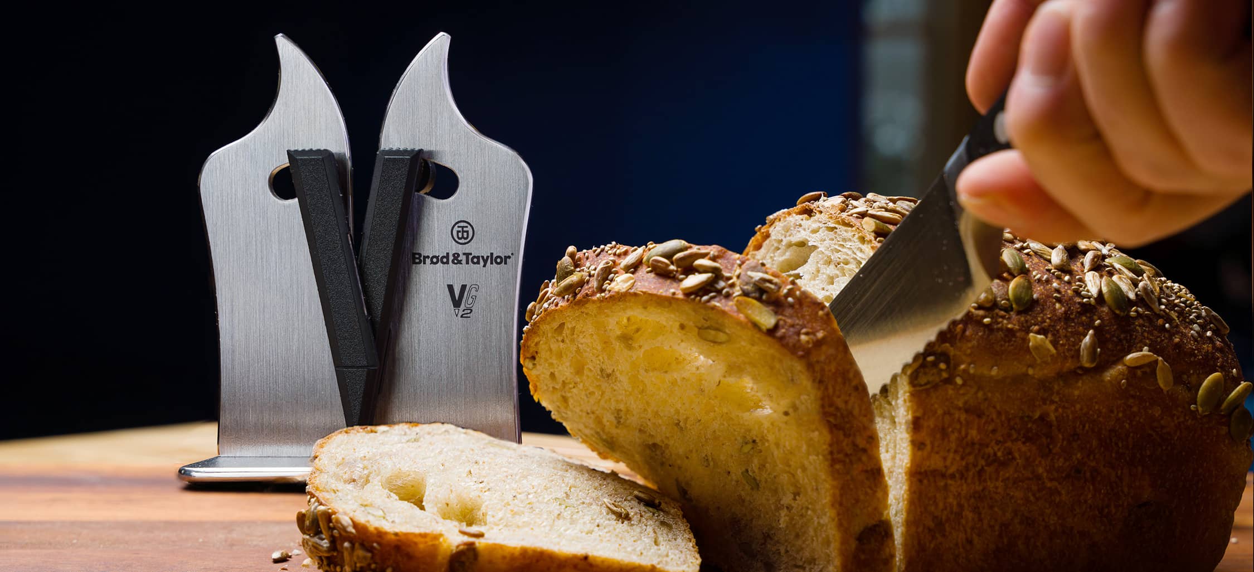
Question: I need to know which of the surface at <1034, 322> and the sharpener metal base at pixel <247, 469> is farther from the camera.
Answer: The sharpener metal base at pixel <247, 469>.

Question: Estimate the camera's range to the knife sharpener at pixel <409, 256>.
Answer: 46.2 centimetres.

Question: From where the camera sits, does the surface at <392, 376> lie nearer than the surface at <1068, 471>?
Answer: No.

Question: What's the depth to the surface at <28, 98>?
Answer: 62.5 centimetres.

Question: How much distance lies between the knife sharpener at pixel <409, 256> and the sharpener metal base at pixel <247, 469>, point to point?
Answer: 10.4 centimetres.

